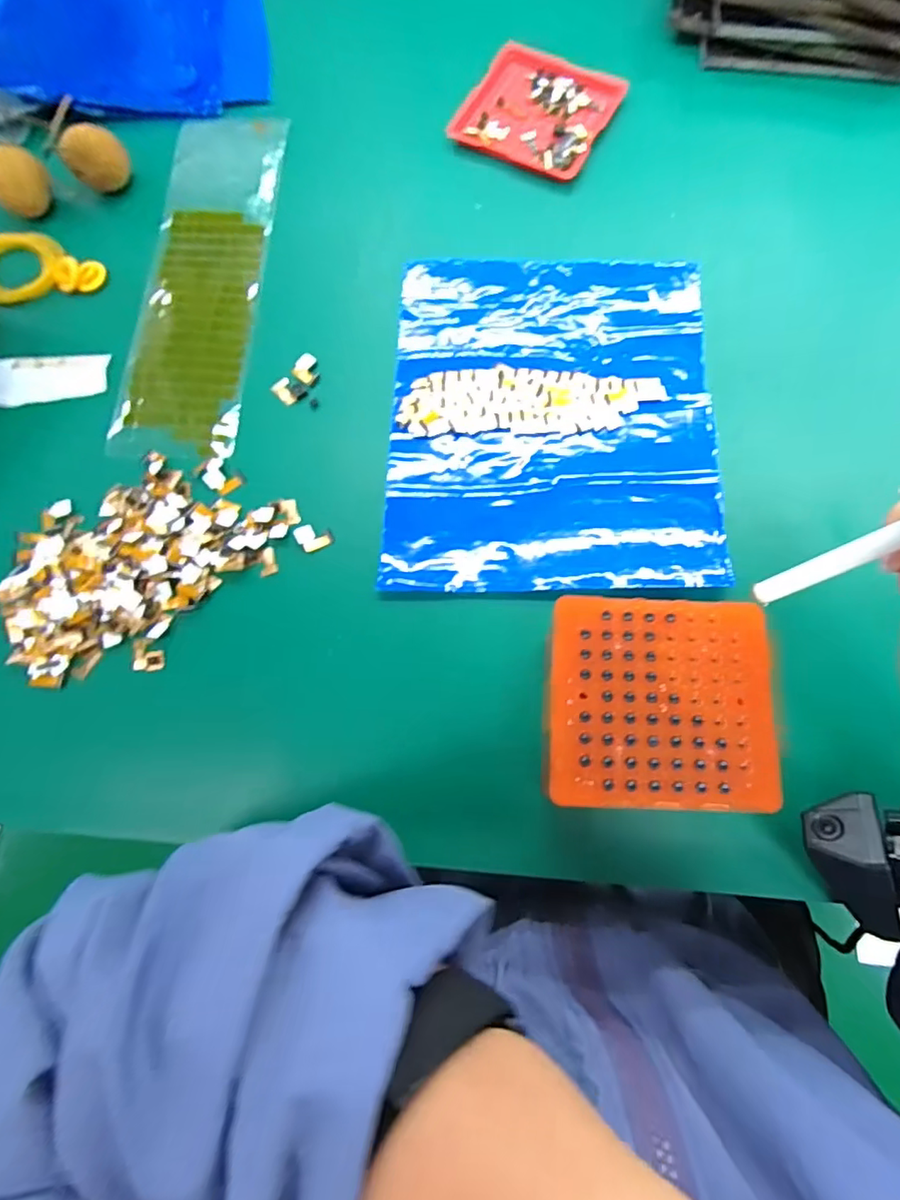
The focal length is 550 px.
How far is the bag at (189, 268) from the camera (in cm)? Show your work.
Edge pixels: (231, 113), (173, 457)
Real size ≈ 23.0 cm
Size in the image = √((231 − 173)² + (457 − 113)²) = 349 px
Distance = focal length × real size / size in the image = 550 × 23.0 / 349 = 36.2 cm
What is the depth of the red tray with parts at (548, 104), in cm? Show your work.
Edge pixels: (474, 87), (599, 136)
Real size ≈ 9.8 cm
Size in the image = √((599 − 474)² + (136 − 87)²) = 134 px
Distance = focal length × real size / size in the image = 550 × 9.8 / 134 = 40.2 cm
